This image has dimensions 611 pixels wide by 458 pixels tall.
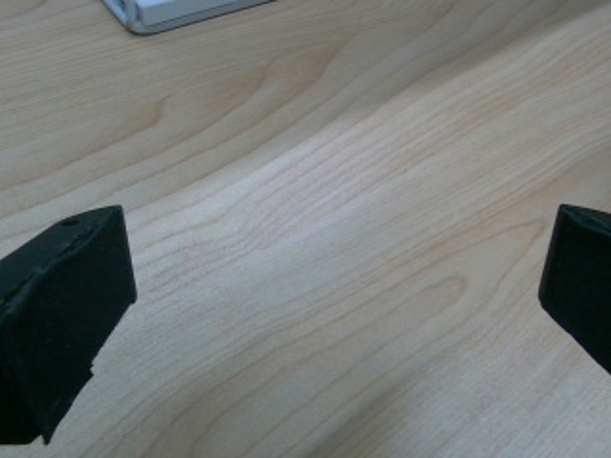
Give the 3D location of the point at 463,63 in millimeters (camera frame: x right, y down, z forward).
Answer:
(84, -88, 219)

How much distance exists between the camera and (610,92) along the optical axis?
22.3 cm

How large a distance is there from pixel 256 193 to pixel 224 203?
1.3 centimetres

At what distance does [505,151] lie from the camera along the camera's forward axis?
0.186 meters

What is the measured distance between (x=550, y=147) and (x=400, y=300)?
115 mm

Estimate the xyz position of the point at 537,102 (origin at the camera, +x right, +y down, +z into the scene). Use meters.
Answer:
(0.118, -0.065, 0.209)

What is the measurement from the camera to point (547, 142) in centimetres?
19.3

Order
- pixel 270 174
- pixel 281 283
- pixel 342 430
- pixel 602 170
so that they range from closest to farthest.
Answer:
1. pixel 342 430
2. pixel 281 283
3. pixel 270 174
4. pixel 602 170

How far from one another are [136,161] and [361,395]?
0.378 ft

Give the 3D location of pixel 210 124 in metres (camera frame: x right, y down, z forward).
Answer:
(-0.039, -0.043, 0.171)

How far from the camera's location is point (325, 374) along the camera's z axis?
12.4 centimetres

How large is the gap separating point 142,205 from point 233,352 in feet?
0.203

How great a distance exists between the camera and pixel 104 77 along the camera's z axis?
0.178 meters

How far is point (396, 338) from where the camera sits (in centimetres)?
13.2

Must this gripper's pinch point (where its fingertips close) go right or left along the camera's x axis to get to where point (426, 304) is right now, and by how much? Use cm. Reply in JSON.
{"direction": "right", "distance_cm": 3.1}

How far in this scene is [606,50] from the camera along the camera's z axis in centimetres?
24.7

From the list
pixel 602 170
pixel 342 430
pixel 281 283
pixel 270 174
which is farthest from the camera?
pixel 602 170

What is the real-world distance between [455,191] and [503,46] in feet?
0.395

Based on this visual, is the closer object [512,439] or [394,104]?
[512,439]

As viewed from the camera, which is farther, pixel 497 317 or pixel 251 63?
pixel 251 63

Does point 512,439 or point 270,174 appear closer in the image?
point 512,439

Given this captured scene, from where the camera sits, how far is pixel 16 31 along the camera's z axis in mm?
187

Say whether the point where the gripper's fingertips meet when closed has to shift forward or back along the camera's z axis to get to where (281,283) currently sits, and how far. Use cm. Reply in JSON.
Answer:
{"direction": "forward", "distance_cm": 2.6}

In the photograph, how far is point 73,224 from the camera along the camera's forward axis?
0.075m

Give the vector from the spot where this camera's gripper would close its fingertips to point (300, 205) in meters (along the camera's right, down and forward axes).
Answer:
(-0.012, -0.011, 0.044)

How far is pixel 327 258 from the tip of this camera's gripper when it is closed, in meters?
0.034
